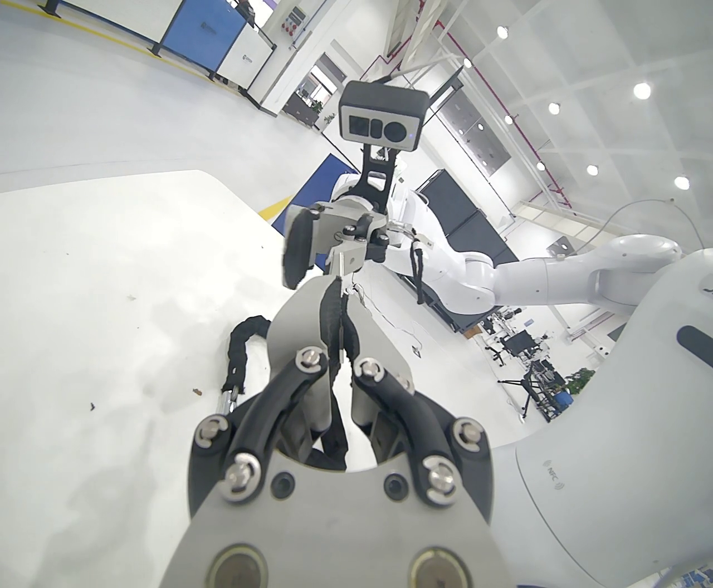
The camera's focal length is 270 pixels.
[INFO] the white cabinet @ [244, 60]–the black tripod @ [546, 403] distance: 8572mm
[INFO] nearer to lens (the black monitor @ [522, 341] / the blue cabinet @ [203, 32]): The blue cabinet
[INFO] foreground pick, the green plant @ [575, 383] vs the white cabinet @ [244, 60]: The white cabinet
